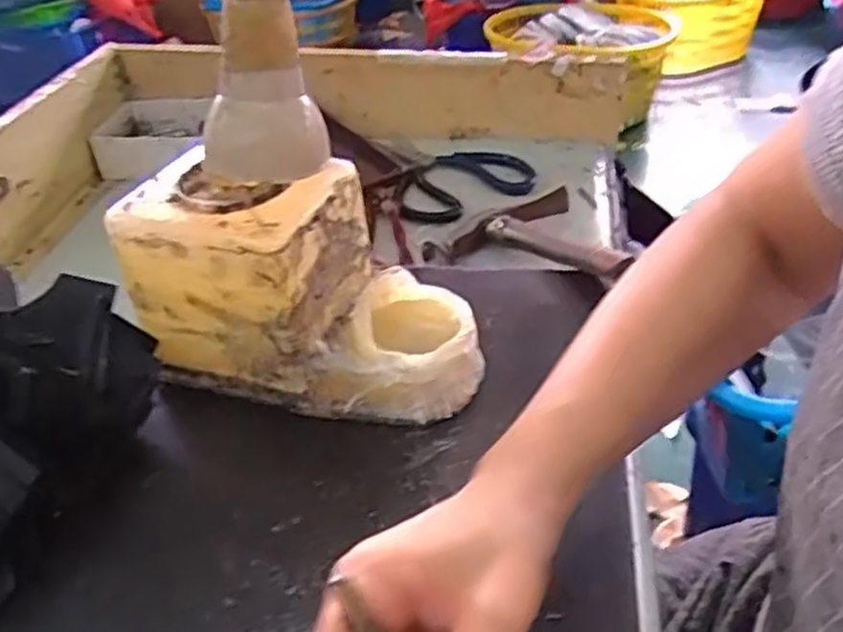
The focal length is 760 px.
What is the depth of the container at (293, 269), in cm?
46.1
